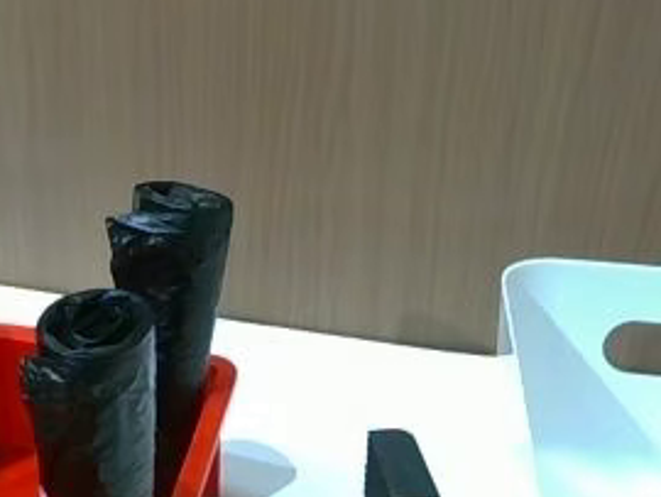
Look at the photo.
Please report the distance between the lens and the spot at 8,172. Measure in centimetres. 63.7cm
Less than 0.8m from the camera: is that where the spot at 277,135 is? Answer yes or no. yes
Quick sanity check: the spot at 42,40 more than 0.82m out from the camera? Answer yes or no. no
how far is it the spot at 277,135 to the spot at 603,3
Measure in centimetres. 19.6cm
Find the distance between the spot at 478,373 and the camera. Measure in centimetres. 62.2cm
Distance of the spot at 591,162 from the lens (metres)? 0.582m
